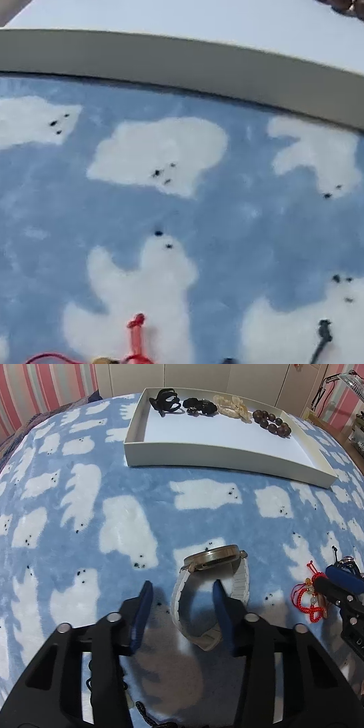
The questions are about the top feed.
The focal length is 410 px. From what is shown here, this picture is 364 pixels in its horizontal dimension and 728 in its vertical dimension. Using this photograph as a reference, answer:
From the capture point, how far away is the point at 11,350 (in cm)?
13.1

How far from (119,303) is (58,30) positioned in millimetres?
148

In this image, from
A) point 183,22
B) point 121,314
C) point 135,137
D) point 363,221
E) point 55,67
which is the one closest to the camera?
point 121,314

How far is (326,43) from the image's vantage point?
0.826ft

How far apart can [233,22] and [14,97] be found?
14.9 centimetres

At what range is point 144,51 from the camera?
20.2cm

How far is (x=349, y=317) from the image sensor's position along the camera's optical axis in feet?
0.448

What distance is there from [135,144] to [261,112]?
2.59 inches

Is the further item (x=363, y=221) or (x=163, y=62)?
(x=163, y=62)

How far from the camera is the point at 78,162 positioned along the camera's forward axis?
18.7 centimetres

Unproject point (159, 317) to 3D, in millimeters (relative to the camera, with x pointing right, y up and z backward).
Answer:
(-8, -47, -139)

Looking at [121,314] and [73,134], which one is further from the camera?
[73,134]

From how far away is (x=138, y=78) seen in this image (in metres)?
0.217

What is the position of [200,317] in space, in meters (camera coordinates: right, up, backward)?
(0.007, -0.047, -0.138)

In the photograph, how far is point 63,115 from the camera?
208 millimetres

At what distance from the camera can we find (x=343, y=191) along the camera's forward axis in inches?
6.85

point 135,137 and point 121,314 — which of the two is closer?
point 121,314

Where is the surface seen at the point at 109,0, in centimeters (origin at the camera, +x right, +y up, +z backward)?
(-5.4, 14.4, -29.5)

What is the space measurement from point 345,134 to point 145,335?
139 millimetres

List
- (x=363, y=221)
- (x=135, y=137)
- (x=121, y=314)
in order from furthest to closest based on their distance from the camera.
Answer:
(x=135, y=137) → (x=363, y=221) → (x=121, y=314)

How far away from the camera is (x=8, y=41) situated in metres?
0.219

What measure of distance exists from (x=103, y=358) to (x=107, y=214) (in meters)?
0.061

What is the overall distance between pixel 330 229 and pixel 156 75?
0.117 m
